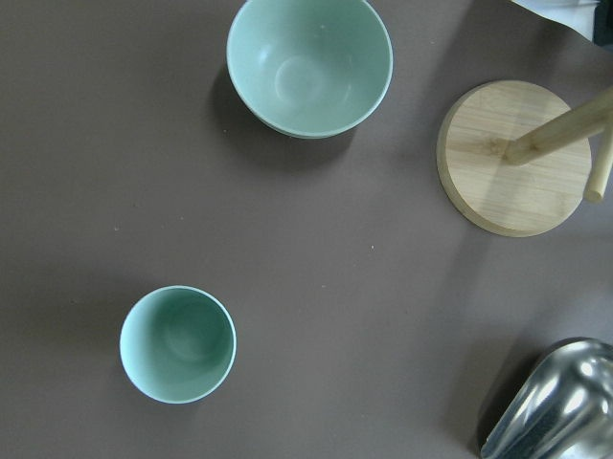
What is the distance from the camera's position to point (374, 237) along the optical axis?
0.401m

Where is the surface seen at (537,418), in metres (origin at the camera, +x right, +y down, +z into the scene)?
(0.195, 0.161, 0.373)

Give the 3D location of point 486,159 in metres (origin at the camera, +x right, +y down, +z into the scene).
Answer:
(0.164, -0.064, 0.408)

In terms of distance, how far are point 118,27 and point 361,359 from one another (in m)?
0.369

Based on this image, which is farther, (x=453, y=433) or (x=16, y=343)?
(x=453, y=433)

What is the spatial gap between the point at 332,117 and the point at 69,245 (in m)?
0.250

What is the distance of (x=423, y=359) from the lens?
1.290 feet

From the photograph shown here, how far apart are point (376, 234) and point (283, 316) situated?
0.111 meters

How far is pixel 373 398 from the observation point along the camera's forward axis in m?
0.385

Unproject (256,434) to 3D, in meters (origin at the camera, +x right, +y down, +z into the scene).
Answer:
(-0.043, 0.174, 0.372)

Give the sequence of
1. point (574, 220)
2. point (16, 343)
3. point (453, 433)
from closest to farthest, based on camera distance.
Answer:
point (16, 343), point (453, 433), point (574, 220)

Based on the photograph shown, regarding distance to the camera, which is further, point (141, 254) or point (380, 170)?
point (380, 170)

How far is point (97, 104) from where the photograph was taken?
390 mm

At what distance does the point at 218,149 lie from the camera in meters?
0.396

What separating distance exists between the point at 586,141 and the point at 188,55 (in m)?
0.383

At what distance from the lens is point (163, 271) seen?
380 millimetres

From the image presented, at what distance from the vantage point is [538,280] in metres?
0.412

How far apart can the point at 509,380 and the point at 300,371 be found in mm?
188

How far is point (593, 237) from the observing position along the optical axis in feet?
1.385

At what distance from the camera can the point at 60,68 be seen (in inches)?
15.37

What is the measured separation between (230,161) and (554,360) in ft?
1.056

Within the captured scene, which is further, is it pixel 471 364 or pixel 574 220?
pixel 574 220

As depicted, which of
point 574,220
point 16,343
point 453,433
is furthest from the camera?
point 574,220
